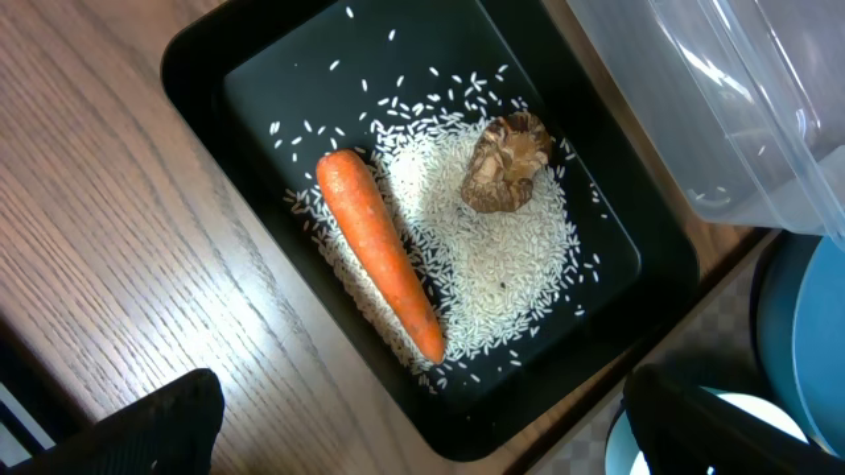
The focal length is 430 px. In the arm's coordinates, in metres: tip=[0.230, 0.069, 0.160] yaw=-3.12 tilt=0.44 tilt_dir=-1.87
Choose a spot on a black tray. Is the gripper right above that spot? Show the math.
Black tray: pixel (247, 60)
Spot straight below the gripper: (386, 288)
Error right in the image ≈ -0.079 m
Error up in the image ≈ 0.129 m
Image right, in the arm's axes = (cos(yaw), sin(yaw)) = (cos(-3.12), sin(-3.12)) = (-1.000, -0.022)
Image up, in the arm's axes = (-sin(yaw), cos(yaw)) = (0.022, -1.000)
Move = error right * image right + error up * image up = -0.079 * (-1.000, -0.022) + 0.129 * (0.022, -1.000) = (0.082, -0.127) m
New position = tip + move = (0.230, 0.069) + (0.082, -0.127) = (0.312, -0.058) m
Length of the move = sqrt(0.082^2 + (-0.127)^2) = 0.151 m
Lined up (within 0.02 m)? 0.151 >= 0.02, so no
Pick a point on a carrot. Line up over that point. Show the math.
Carrot: pixel (347, 184)
Spot straight below the gripper: (386, 288)
Error right in the image ≈ -0.021 m
Error up in the image ≈ 0.056 m
Image right, in the arm's axes = (cos(yaw), sin(yaw)) = (cos(-3.12), sin(-3.12)) = (-1.000, -0.022)
Image up, in the arm's axes = (-sin(yaw), cos(yaw)) = (0.022, -1.000)
Move = error right * image right + error up * image up = -0.021 * (-1.000, -0.022) + 0.056 * (0.022, -1.000) = (0.022, -0.056) m
New position = tip + move = (0.230, 0.069) + (0.022, -0.056) = (0.252, 0.013) m
Length of the move = sqrt(0.022^2 + (-0.056)^2) = 0.060 m
Lined up before moving (within 0.02 m)? 0.060 >= 0.02, so no
